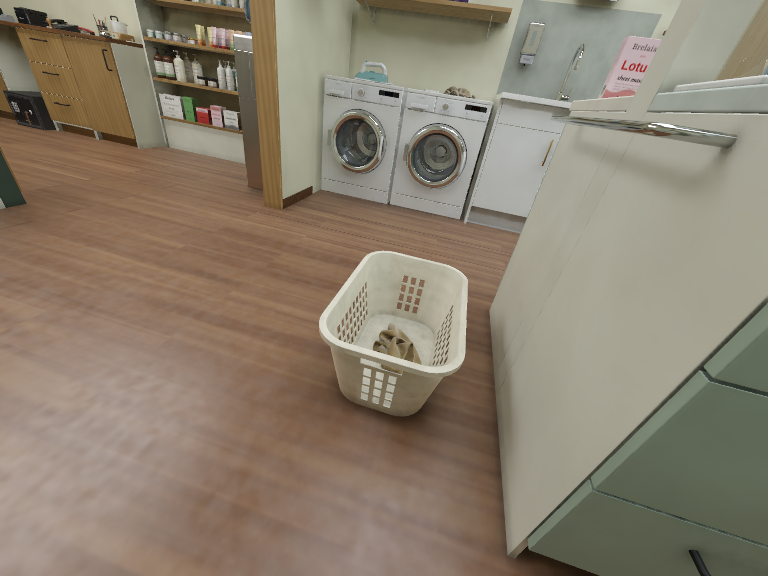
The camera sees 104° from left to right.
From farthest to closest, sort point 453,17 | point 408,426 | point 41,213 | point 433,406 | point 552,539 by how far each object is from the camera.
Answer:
1. point 453,17
2. point 41,213
3. point 433,406
4. point 408,426
5. point 552,539

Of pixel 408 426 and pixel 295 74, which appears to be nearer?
pixel 408 426

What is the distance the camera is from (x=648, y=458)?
391mm

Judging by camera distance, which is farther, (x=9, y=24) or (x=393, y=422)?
(x=9, y=24)

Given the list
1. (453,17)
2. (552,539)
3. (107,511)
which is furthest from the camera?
(453,17)

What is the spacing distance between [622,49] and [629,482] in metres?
1.074

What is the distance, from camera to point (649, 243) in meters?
0.461

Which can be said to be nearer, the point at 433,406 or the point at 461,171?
the point at 433,406

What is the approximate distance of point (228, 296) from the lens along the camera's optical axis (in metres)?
1.251

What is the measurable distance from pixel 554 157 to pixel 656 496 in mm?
996

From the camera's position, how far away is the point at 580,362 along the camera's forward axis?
22.16 inches

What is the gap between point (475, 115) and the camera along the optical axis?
2102 millimetres

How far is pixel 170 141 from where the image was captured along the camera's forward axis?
3157mm

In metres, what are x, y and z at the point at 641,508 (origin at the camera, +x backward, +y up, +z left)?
(-0.441, -0.322, -0.376)

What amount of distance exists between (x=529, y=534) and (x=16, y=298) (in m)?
1.721

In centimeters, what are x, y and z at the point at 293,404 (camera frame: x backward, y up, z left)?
(-87.8, -33.9, 26.3)

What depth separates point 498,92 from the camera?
8.063 feet

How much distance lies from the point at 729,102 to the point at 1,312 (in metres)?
1.858

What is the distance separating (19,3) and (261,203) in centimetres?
374.2

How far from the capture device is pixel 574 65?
2263mm

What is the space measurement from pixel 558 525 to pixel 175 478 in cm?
78.6

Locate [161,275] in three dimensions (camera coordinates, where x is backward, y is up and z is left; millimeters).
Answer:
(-1307, 54, 963)

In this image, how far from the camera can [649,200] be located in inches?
19.20
